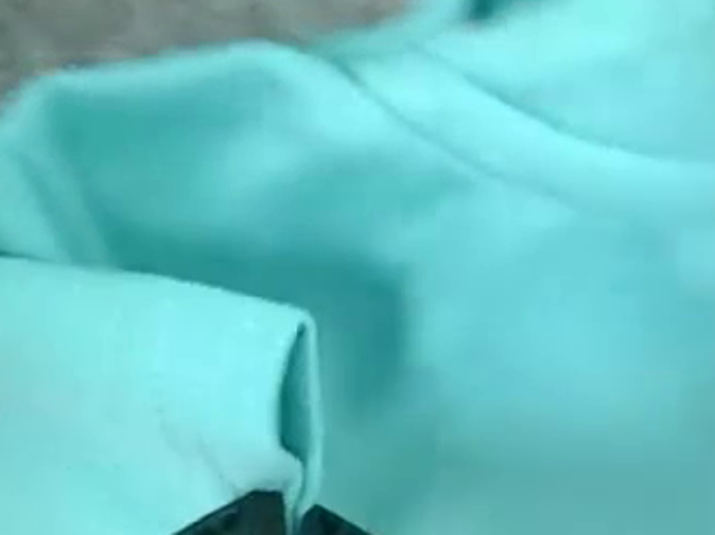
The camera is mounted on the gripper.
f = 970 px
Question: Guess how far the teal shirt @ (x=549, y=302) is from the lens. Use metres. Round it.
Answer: Around 0.14 m.

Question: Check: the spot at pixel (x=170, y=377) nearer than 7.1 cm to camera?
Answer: No.

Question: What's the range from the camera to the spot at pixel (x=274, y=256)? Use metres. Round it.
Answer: Around 0.14 m.

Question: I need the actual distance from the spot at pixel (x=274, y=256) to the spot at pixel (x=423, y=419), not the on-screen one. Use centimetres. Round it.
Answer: Around 3 cm.

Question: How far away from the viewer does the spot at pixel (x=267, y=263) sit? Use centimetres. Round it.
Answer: Around 14 cm.

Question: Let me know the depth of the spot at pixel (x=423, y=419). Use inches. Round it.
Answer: Around 6 in.

